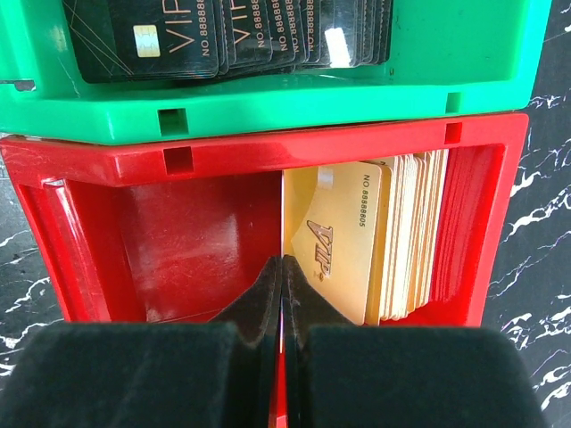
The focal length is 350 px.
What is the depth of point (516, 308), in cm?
30.6
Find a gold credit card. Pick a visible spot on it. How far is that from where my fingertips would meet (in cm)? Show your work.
Where the fingertips would meet: at (282, 264), depth ≈ 14.9 cm
Gold credit card: at (332, 200), depth ≈ 16.3 cm
Forward = object depth − fingertip depth = 16.3 − 14.9 = 1.4 cm
Right of the fingertips ≈ 2.3 cm
Down from the fingertips ≈ -2.8 cm
Straight-line distance = √(forward² + right² + down²) = √(1.4² + 2.3² + (-2.8)²) = 3.9 cm
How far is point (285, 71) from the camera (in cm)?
15.3
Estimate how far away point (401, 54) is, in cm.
17.1
